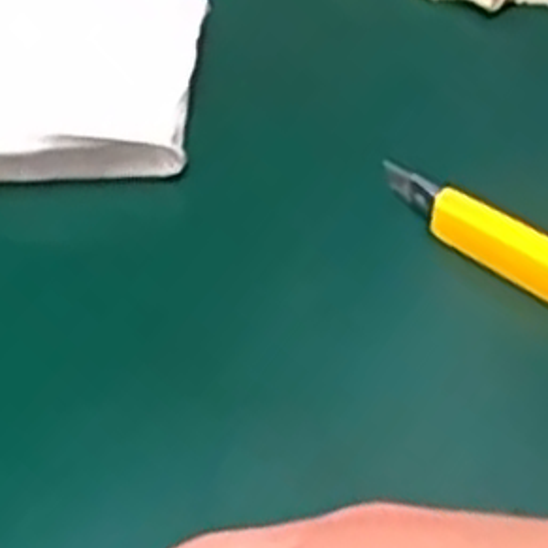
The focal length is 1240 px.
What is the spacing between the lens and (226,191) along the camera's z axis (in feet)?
1.287

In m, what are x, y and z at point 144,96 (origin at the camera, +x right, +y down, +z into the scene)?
(-0.042, -0.058, 0.404)

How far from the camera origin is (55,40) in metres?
0.417

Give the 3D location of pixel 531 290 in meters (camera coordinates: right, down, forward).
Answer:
(0.076, 0.005, 0.364)

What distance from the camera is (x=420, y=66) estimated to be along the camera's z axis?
484mm

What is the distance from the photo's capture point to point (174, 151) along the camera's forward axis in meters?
0.390

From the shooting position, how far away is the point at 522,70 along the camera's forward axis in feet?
1.542

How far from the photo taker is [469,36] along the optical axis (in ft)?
1.554

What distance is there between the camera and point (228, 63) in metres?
0.417

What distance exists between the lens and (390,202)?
1.272ft

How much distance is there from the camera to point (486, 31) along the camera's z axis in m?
0.471

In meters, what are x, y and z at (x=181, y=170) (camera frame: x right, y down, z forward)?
(-0.029, -0.033, 0.394)
